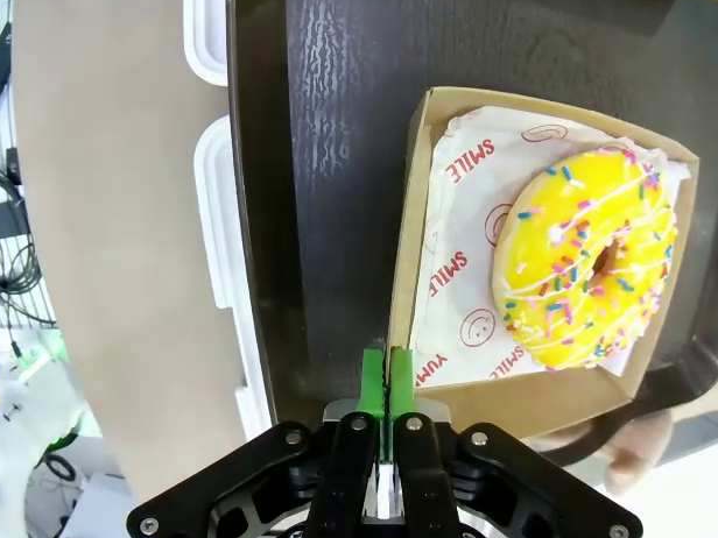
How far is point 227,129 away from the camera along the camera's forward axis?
1.123ft

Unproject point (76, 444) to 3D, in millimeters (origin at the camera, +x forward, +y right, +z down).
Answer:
(1632, -1397, 853)

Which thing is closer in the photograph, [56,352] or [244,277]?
[244,277]

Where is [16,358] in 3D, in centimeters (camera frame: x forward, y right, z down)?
(56.6, -60.8, 15.4)

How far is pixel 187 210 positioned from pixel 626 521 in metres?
0.410

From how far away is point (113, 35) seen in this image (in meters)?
0.326

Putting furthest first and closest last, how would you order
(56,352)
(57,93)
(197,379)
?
(56,352), (197,379), (57,93)

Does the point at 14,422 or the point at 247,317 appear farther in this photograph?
the point at 14,422

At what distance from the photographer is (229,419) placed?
476mm

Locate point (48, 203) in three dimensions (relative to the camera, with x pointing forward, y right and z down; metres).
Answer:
(0.382, -0.348, -0.075)

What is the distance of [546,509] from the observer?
0.075 meters

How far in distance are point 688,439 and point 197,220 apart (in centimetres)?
87.1

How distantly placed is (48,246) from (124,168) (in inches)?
5.77

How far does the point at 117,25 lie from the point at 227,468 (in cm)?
42.7

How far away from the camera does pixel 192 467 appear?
0.507 metres

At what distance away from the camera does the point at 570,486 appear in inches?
3.06

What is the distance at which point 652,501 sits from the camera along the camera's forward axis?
599mm

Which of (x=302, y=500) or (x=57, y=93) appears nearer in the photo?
(x=302, y=500)

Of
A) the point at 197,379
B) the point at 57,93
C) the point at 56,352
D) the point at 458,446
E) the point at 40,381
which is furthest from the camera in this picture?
the point at 56,352

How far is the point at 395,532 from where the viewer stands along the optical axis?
7.3 centimetres

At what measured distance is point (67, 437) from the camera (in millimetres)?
631

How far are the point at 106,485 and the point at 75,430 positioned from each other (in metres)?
1.422

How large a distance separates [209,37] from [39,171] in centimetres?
24.9
